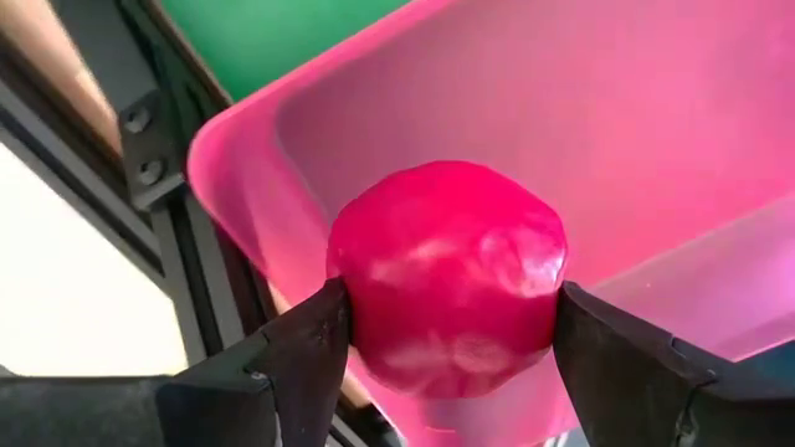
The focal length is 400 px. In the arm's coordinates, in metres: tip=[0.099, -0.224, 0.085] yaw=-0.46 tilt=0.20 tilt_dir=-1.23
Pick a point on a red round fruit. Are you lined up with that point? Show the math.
Red round fruit: at (449, 292)
Where the gripper would land: (438, 297)
Offset right in the picture ≈ -0.003 m
Offset up in the picture ≈ 0.017 m
Picture right, in the arm's axes = (cos(yaw), sin(yaw)) = (cos(-0.46), sin(-0.46)) = (0.896, -0.444)
Picture up, in the arm's axes = (-sin(yaw), cos(yaw)) = (0.444, 0.896)
Move = offset right · picture right + offset up · picture up = -0.003 · (0.896, -0.444) + 0.017 · (0.444, 0.896) = (0.005, 0.017) m
New position = tip + move = (0.099, -0.224) + (0.005, 0.017) = (0.104, -0.207) m
Distance to move = √(0.005² + 0.017²) = 0.018 m
Lined up (within 0.02 m)? 0.018 < 0.02, so yes
